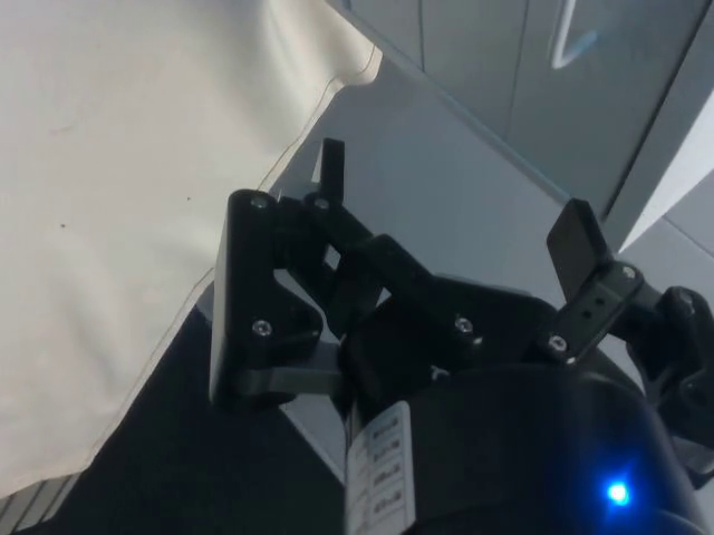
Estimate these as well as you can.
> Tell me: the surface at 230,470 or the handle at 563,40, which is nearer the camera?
The handle at 563,40
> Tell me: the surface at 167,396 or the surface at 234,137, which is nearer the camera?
The surface at 234,137
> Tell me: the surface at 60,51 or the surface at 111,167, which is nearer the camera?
The surface at 60,51
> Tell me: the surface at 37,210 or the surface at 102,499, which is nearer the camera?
The surface at 37,210
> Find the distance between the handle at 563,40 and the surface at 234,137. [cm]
Roughly 42.3 centimetres
